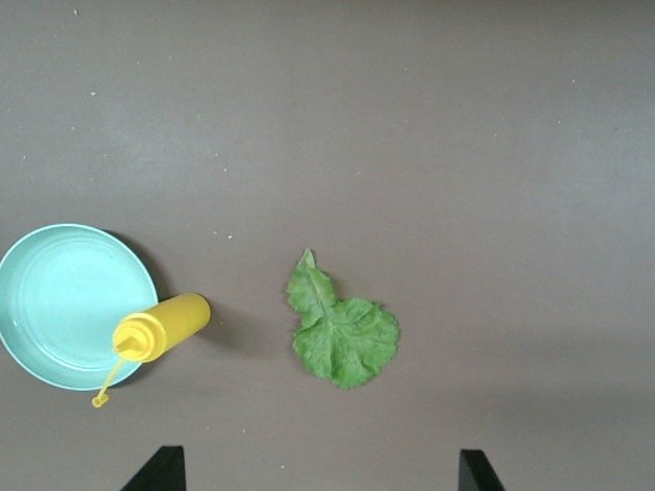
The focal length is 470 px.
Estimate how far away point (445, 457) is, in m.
0.584
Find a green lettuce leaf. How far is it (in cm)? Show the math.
Position in the image: (347, 339)
Opposite edges: (288, 295), (382, 367)
Size in the image = √((382 − 288)² + (367 − 295)²) = 118 px
Physical size ≈ 14.2 cm
Depth = focal length × physical size ÷ size in the image = 470 × 14.2 ÷ 118 = 56.6 cm
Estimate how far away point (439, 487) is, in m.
0.590
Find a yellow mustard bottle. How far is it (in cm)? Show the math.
Position in the image: (149, 333)
Opposite edges: (152, 308), (172, 348)
Size in the image = √((172 − 152)² + (348 − 308)²) = 45 px
Physical size ≈ 4.3 cm
Depth = focal length × physical size ÷ size in the image = 470 × 4.3 ÷ 45 = 44.9 cm
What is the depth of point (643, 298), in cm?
54.8
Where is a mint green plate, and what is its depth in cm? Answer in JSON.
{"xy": [68, 281], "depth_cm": 56.1}
